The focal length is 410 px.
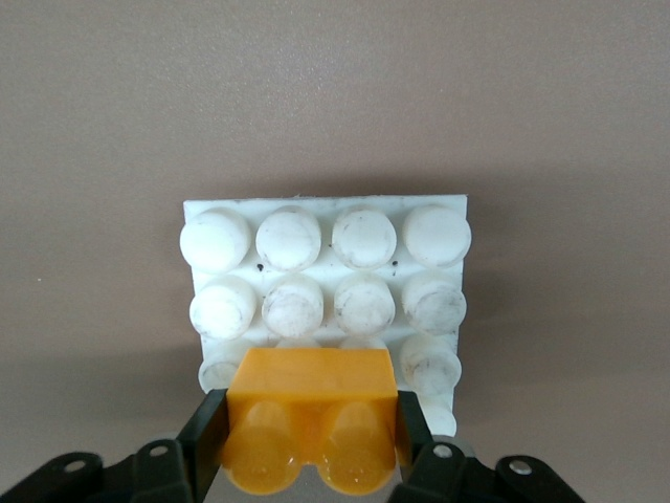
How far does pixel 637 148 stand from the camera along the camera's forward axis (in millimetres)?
184

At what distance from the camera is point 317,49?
17.1 cm

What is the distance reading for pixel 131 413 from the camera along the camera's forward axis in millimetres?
221

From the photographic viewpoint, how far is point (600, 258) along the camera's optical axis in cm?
19.9

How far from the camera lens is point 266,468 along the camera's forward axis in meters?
0.123

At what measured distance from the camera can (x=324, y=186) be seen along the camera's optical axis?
0.189 metres

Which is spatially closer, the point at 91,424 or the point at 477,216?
the point at 477,216

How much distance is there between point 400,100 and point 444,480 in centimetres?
14.7

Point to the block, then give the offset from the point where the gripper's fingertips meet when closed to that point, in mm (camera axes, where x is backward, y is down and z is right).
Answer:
(312,420), offset (27, -6, 2)

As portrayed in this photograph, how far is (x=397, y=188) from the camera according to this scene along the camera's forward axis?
0.619ft

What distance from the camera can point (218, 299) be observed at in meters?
0.178

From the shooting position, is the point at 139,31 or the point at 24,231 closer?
the point at 139,31

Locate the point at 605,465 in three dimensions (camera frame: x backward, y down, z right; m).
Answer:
(-0.235, 0.122, 0.156)

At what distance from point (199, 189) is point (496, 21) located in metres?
0.149

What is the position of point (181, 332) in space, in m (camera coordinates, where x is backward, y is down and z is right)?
(-0.209, 0.040, -0.081)

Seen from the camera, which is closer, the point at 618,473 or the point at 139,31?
the point at 139,31

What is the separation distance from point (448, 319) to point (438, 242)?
0.113 ft

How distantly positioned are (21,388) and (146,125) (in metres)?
0.158
